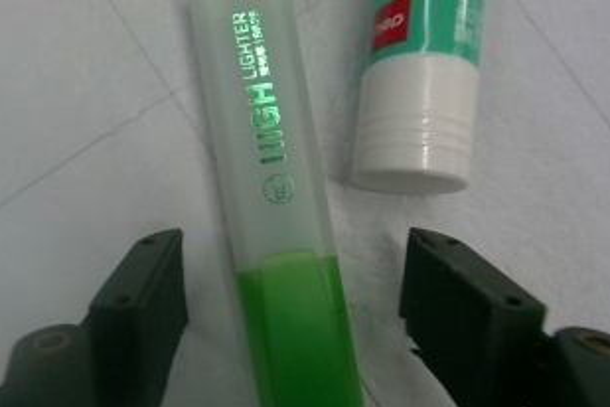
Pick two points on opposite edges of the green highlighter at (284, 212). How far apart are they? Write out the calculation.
Actual size: about 2.4 cm
Edge pixels: (227, 223), (326, 205)
Size in the image = sqrt((326 - 227)^2 + (223 - 205)^2) = 101 px
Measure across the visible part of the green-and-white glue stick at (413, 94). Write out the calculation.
Actual size: about 2.6 cm
Edge pixels: (359, 88), (477, 101)
Size in the image = sqrt((477 - 359)^2 + (101 - 88)^2) = 119 px
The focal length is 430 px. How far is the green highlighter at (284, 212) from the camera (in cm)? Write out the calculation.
Distance from the camera = focal length * actual size / size in the image = 430 * 2.4 / 101 = 10.2 cm
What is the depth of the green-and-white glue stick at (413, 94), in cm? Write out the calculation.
Distance from the camera = focal length * actual size / size in the image = 430 * 2.6 / 119 = 9.4 cm
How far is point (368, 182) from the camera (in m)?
0.103
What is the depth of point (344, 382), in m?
0.097
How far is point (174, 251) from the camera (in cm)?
8.7
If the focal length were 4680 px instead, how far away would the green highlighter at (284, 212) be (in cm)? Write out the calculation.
Distance from the camera = focal length * actual size / size in the image = 4680 * 2.4 / 101 = 111.2 cm
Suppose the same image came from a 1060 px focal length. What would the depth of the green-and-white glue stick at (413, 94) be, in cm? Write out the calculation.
Distance from the camera = focal length * actual size / size in the image = 1060 * 2.6 / 119 = 23.2 cm
